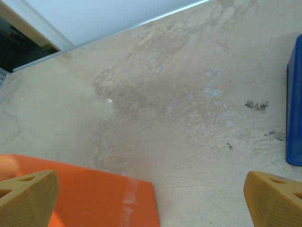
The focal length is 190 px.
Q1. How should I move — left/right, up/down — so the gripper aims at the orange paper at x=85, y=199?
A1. Left 5.8 centimeters, down 6.8 centimeters

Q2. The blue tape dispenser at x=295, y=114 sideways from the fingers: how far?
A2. Right 17.0 centimeters

